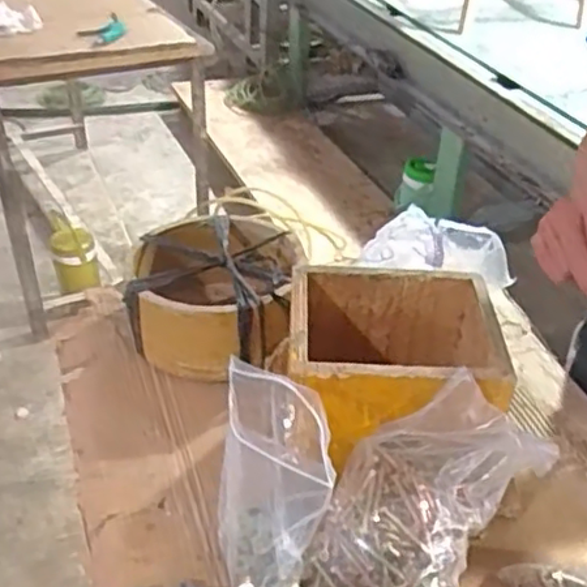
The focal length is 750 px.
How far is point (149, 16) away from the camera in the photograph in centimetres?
226.1

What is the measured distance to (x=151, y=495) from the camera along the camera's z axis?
763 millimetres

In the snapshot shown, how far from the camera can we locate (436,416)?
2.192ft

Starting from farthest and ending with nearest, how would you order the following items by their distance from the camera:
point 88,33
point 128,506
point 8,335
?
1. point 8,335
2. point 88,33
3. point 128,506

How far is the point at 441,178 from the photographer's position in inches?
111.91

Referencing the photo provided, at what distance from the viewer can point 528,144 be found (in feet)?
7.610

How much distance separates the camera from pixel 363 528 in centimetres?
63.6

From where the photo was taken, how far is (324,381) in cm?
67.2

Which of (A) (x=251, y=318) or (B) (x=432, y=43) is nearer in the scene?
(A) (x=251, y=318)

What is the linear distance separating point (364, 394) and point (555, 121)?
1795mm

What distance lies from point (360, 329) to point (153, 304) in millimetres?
241

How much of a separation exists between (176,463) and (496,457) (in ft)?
1.117

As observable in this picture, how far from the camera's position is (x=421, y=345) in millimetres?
863

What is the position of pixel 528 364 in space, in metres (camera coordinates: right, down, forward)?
(0.314, 0.095, 0.975)

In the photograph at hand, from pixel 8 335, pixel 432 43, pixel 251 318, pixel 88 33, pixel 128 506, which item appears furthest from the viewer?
pixel 432 43

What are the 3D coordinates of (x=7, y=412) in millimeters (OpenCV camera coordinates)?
(-759, 320, 2020)

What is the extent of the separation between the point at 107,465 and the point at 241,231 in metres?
0.381

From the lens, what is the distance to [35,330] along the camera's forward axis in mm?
2325

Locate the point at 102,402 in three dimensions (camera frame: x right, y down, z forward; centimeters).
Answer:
(-22.8, 13.1, 90.4)

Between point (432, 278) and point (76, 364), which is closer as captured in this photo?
point (432, 278)

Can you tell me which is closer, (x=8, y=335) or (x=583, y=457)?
(x=583, y=457)

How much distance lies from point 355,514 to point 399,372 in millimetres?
134

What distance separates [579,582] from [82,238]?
1.964 m
